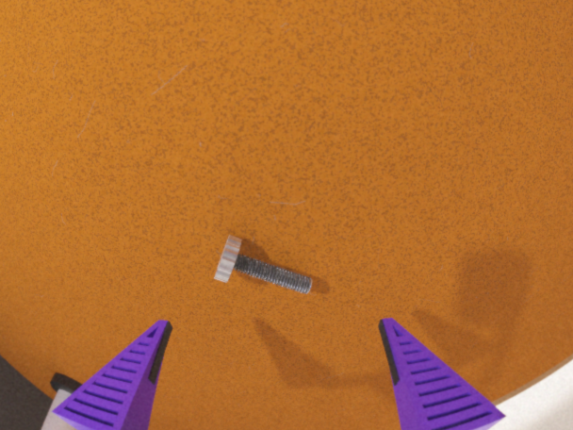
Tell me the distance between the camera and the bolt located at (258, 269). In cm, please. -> Approximately 14.1 centimeters.
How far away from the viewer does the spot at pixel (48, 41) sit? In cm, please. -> About 9.2 centimeters.
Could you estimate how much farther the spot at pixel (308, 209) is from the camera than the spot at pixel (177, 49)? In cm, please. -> Looks like 3.8 centimeters.
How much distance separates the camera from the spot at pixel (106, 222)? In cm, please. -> The depth is 14.5 centimeters.
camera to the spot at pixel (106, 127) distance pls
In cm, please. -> That's 11.9 centimeters.
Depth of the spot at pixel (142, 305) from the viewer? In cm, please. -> Estimated at 18.0 centimeters.
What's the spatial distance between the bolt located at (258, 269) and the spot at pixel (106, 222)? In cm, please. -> ~9.6 centimeters
